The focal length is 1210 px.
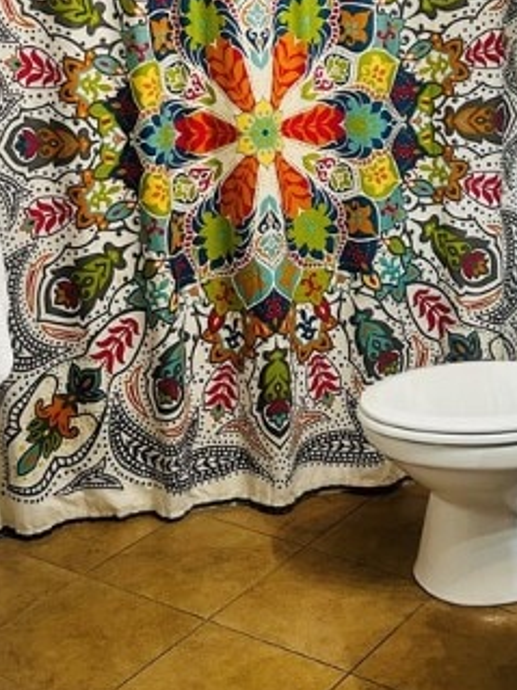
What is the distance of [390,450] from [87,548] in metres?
0.81

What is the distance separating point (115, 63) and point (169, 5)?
0.55 feet

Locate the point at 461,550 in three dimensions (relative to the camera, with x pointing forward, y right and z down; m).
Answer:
(2.48, 0.41, 0.41)

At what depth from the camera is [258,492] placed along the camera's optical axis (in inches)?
114

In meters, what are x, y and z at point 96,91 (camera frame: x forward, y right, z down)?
(2.57, -0.34, -0.54)

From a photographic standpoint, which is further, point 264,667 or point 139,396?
point 139,396

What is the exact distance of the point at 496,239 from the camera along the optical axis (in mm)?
2746

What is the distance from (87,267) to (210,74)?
0.50 m

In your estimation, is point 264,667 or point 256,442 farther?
point 256,442

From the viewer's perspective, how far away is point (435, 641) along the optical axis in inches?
93.2

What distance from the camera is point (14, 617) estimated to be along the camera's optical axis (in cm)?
255

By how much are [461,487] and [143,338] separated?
82 cm

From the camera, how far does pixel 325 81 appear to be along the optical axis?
2593 millimetres

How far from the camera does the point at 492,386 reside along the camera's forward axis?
2.51 m

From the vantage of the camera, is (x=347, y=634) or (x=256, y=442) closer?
(x=347, y=634)

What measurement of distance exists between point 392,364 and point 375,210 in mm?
373

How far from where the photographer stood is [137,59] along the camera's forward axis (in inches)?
99.9

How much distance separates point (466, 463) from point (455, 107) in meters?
0.84

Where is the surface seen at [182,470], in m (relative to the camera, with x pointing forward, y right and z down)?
(2.84, -0.17, 0.28)

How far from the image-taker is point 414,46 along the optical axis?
2590 millimetres

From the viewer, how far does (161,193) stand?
2.62m
